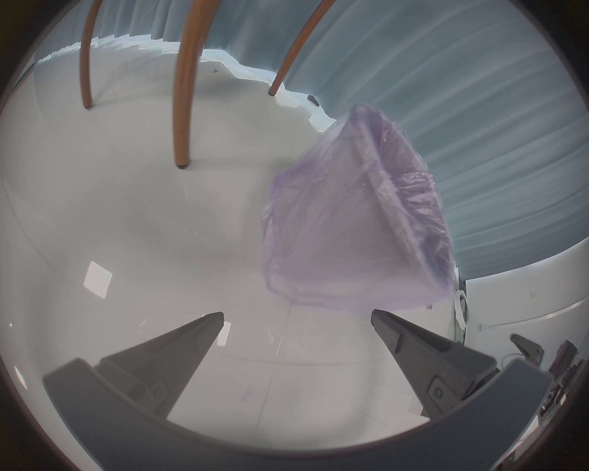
What depth does the camera see point (282, 130) at in cm?
roughly 41.5 centimetres

Point (261, 314) closer than 60 centimetres to the lens?
yes

Point (282, 130) from point (261, 314), distance in cm?
roughly 48.0 centimetres

how about point (418, 131), is it farther than 90 centimetres from the camera
no

How far do you reckon point (254, 217) is from point (181, 184) in cm?
roughly 15.3 centimetres

I need the actual distance from point (418, 131) to point (163, 155), not the on-screen one. (Unit: cm)
roughly 80.3 centimetres

Camera distance of point (171, 266) in cm?
roughly 22.4 centimetres

